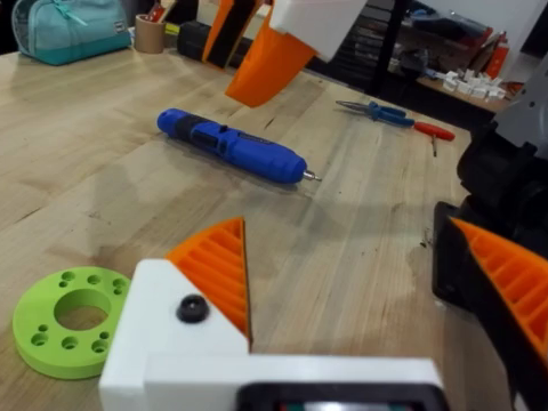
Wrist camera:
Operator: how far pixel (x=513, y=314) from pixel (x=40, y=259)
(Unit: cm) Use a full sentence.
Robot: The distance of pixel (x=513, y=314) from pixel (x=40, y=259) is about 34.7 cm.
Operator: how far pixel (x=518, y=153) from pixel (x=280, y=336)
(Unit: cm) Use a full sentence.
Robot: The distance of pixel (x=518, y=153) from pixel (x=280, y=336) is about 30.3 cm.
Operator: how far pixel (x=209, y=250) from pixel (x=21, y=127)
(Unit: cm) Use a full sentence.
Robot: The distance of pixel (x=209, y=250) from pixel (x=21, y=127) is about 46.9 cm.
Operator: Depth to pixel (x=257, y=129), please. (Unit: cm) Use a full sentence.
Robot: Relative to the camera, pixel (x=257, y=129) sits at a depth of 66.1 cm.
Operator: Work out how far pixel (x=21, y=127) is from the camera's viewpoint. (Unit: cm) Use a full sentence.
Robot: The camera sees pixel (x=21, y=127) at a depth of 49.6 cm.
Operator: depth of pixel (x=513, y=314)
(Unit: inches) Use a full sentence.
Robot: The distance between the lens and pixel (x=513, y=314) is 4.9 in.
